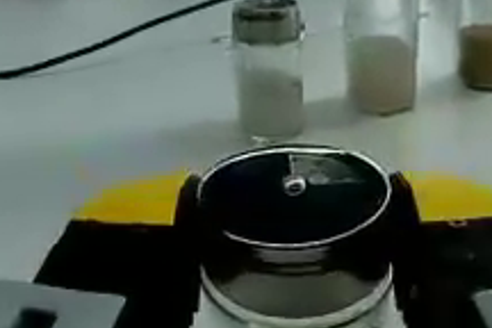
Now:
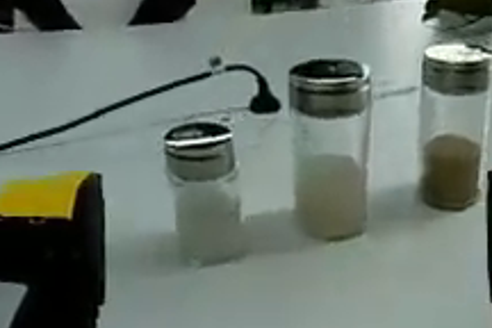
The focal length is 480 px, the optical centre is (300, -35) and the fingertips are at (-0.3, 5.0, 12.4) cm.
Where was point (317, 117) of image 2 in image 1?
out of view
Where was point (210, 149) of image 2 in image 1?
[281, 8]
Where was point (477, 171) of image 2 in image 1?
out of view
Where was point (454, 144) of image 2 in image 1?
[488, 30]
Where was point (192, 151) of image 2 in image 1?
[264, 9]
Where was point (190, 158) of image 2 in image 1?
[261, 17]
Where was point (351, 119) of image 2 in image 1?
out of view
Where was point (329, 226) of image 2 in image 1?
[380, 102]
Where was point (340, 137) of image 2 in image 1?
[389, 16]
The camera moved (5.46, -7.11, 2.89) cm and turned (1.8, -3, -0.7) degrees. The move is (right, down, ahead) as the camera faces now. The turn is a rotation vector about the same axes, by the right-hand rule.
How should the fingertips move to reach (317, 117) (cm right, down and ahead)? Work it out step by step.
In image 1: out of view, so can't triangulate
Estimated depth: about 28.7 cm
Right of the camera: about 1.1 cm
Down from the camera: about 9.4 cm
From the fingertips = (right, down, depth) - fingertips = (1.1, 9.4, 28.7) - (-0.3, 5.0, 12.4) = (1.4, 4.4, 16.3) cm
If I closed now, would that point be between the fingertips? no
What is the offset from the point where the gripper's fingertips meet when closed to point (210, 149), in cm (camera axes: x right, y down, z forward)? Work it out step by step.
In image 1: (281, 8)
Lens distortion: too large to triangulate
Estimated depth: about 26.3 cm
Right of the camera: about -5.3 cm
Down from the camera: about 10.7 cm
From the fingertips = (right, down, depth) - fingertips = (-5.3, 10.7, 26.3) - (-0.3, 5.0, 12.4) = (-5.0, 5.7, 13.9) cm
If I closed now, would that point be between the fingertips? no
